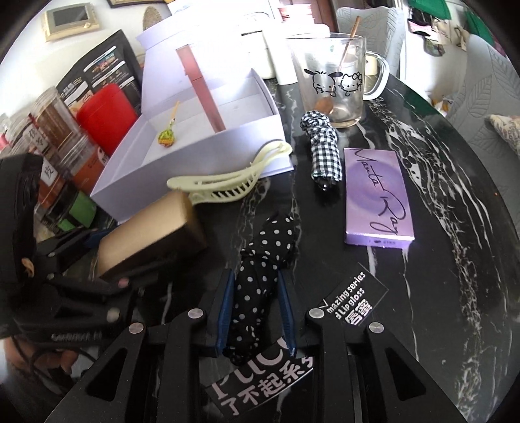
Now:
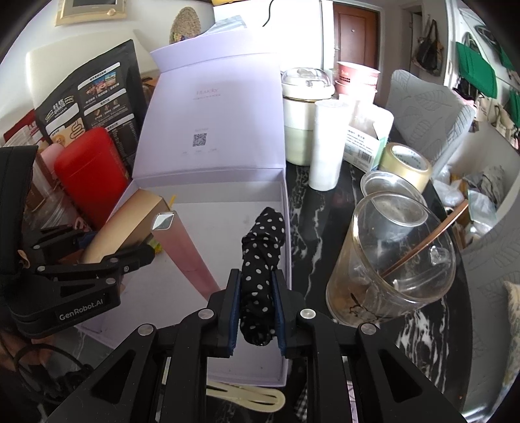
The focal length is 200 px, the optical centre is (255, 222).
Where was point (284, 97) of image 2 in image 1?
[242, 34]
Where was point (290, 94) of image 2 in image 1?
[245, 31]
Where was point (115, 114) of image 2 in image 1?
[119, 79]
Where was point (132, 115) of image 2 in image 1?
[132, 77]
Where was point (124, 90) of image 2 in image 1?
[123, 62]
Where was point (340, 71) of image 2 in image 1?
[280, 12]
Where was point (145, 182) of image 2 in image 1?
[152, 111]
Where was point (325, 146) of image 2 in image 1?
[278, 50]
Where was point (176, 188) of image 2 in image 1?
[177, 107]
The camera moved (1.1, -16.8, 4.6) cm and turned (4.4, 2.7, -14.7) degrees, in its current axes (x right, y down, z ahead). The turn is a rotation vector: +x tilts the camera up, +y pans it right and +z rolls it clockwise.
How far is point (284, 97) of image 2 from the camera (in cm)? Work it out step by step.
Match in image 1: (242, 34)
Lens distortion: too large to triangulate
Estimated depth ≈ 24.8 cm
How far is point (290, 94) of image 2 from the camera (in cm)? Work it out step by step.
Match in image 1: (245, 31)
Lens distortion: too large to triangulate
Estimated depth ≈ 24.1 cm
